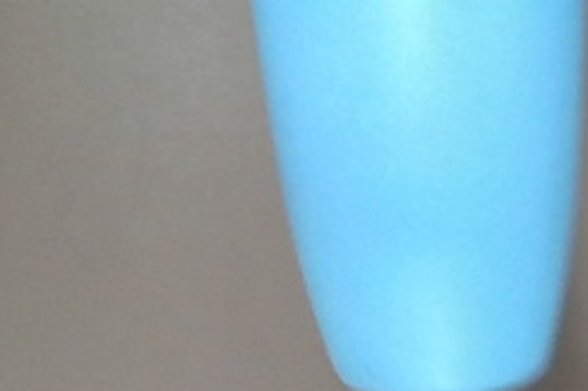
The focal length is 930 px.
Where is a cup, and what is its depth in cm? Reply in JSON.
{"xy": [426, 142], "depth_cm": 25.6}
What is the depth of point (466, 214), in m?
0.265
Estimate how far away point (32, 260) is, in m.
0.577
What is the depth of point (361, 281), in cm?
27.7
